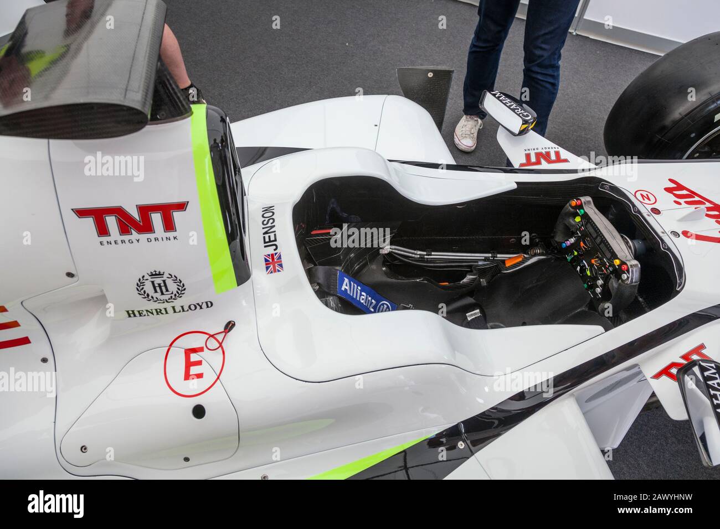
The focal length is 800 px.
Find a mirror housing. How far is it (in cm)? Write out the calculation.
Pixel: (508, 112)
Edges: (482, 95), (532, 127)
Apparent size = √((532 - 482)² + (127 - 95)²) = 59 px
Physical size ≈ 15.0 cm
Distance = focal length · physical size / apparent size = 800 · 15.0 / 59 = 203.4 cm
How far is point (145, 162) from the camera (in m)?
1.29
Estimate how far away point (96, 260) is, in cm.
132.7
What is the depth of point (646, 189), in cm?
180.3
